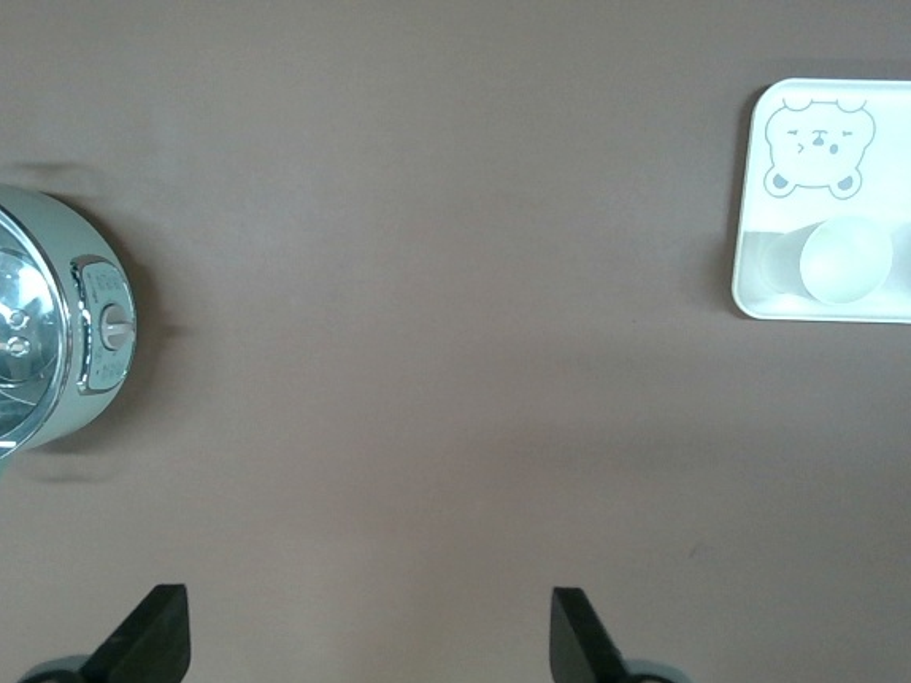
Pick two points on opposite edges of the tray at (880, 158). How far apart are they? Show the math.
Physical span ≈ 22.4 cm
Edges: (820, 320), (825, 80)
Span in pixels = √((825 − 820)² + (320 − 80)²) = 240 px
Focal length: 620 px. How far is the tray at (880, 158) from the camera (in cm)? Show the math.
Depth = focal length × physical span / span in pixels = 620 × 22.4 / 240 = 57.9 cm
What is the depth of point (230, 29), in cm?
57.3
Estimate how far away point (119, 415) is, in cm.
64.1
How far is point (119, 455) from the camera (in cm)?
64.9
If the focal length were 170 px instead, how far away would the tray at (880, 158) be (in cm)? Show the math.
Depth = focal length × physical span / span in pixels = 170 × 22.4 / 240 = 15.9 cm
